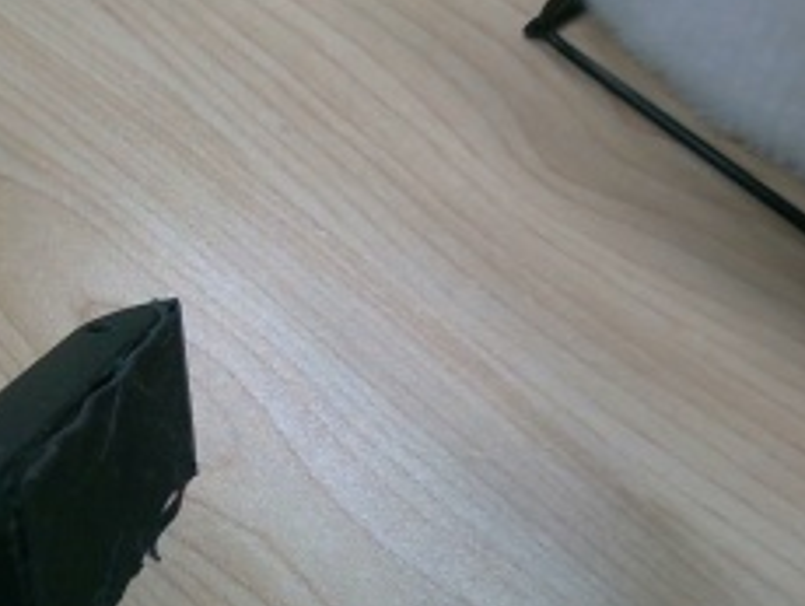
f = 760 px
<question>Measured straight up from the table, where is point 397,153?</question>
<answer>approximately 0.0 cm</answer>
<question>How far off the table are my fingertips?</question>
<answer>approximately 3.4 cm</answer>
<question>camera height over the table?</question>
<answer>approximately 13.2 cm</answer>
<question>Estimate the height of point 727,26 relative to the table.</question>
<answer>approximately 2.8 cm</answer>
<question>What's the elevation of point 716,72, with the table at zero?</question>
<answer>approximately 1.7 cm</answer>
